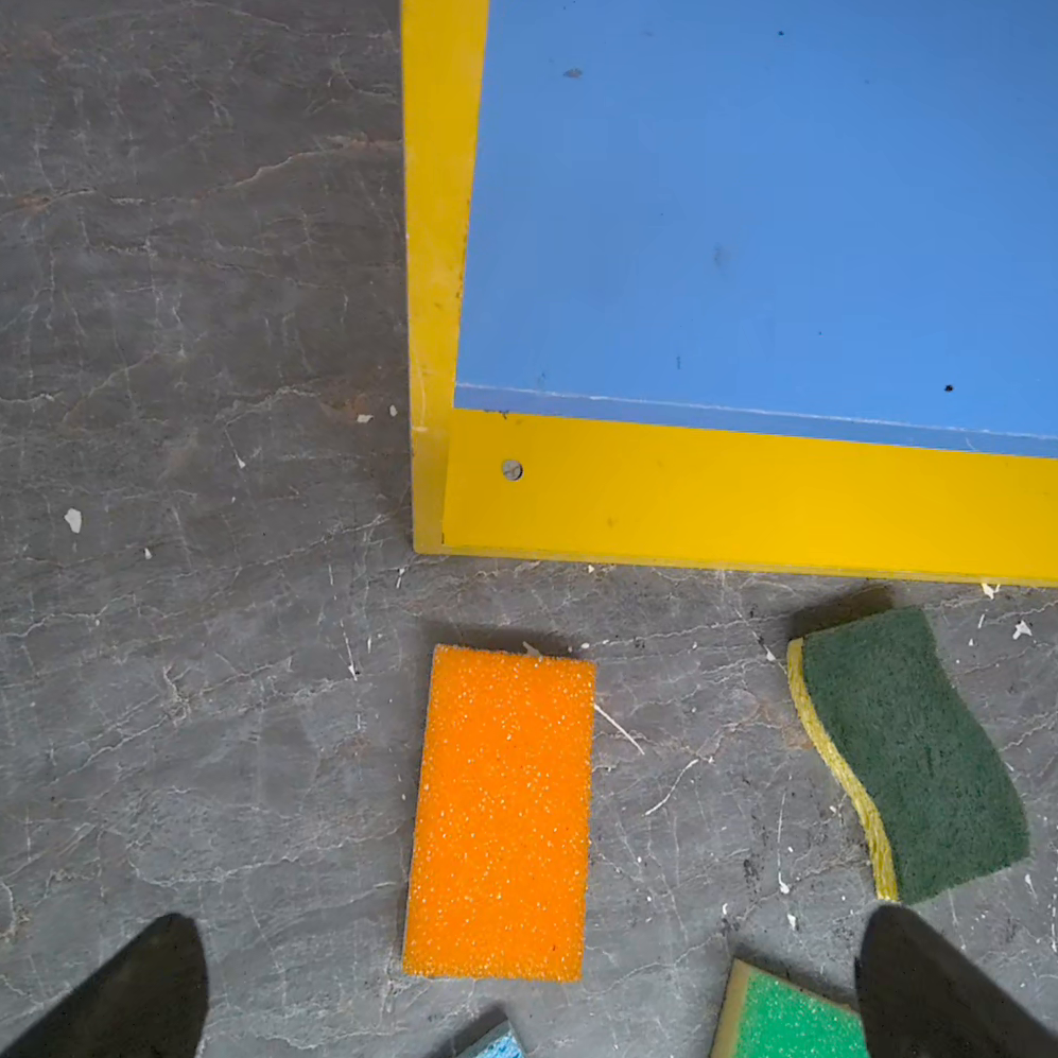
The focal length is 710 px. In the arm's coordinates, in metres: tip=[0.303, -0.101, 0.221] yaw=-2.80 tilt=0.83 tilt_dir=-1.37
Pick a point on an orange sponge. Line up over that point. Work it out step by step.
Orange sponge: at (499, 809)
Spot straight below the gripper: (460, 881)
Offset right in the image: about 0.014 m
Offset up in the image: about 0.025 m
Image right, in the arm's axes = (cos(yaw), sin(yaw)) = (cos(-2.80), sin(-2.80)) = (-0.942, -0.335)
Image up, in the arm's axes = (-sin(yaw), cos(yaw)) = (0.335, -0.942)
Move = offset right * image right + offset up * image up = 0.014 * (-0.942, -0.335) + 0.025 * (0.335, -0.942) = (-0.005, -0.028) m
Target = tip + move = (0.303, -0.101) + (-0.005, -0.028) = (0.298, -0.129) m
Distance to move = sqrt((-0.005)^2 + (-0.028)^2) = 0.028 m
Already lined up (within 0.02 m)? 0.028 >= 0.02, so no
